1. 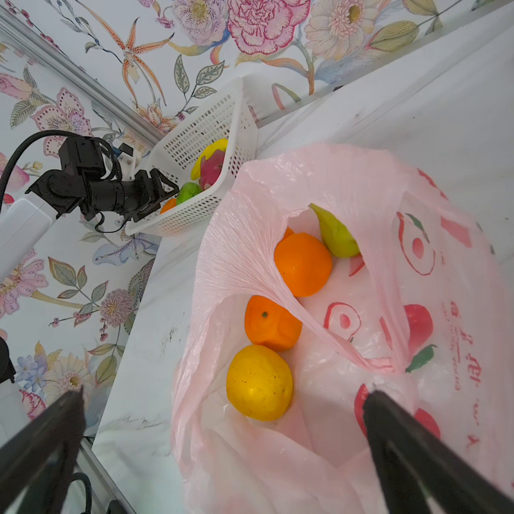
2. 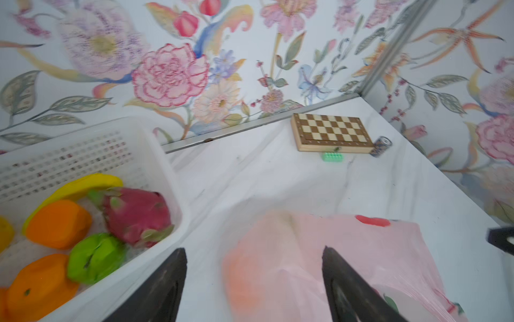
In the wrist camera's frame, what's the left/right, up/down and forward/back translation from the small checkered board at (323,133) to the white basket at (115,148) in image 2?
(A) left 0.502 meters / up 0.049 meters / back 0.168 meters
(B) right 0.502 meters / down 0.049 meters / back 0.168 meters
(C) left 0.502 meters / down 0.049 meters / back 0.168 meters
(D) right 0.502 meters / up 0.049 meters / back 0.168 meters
(C) left 0.502 meters / down 0.049 meters / back 0.168 meters
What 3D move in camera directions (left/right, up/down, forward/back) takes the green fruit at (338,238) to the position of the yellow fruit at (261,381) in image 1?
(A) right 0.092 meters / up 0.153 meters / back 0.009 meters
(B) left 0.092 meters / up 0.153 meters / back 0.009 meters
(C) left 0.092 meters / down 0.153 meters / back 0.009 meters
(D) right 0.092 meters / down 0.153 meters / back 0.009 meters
(C) left 0.092 meters / down 0.153 meters / back 0.009 meters
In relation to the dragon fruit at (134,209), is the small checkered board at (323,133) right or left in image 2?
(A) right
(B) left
(A) right
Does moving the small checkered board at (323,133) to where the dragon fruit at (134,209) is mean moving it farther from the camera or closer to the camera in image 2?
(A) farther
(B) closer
(B) closer
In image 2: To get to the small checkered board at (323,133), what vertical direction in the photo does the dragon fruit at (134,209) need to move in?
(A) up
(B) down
(A) up
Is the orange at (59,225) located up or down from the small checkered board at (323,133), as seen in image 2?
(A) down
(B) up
(A) down
